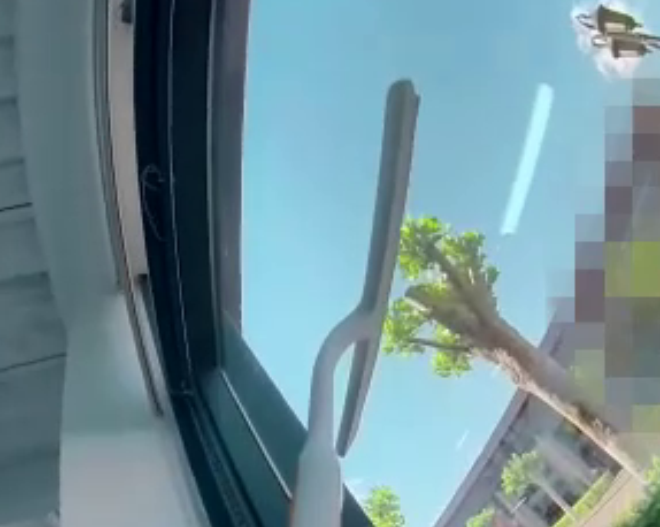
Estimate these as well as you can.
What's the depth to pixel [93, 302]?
103.0 cm
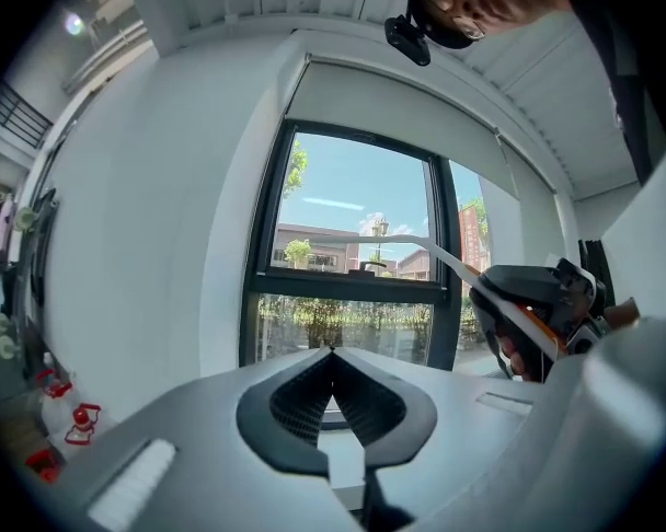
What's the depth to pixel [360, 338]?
66.6 cm
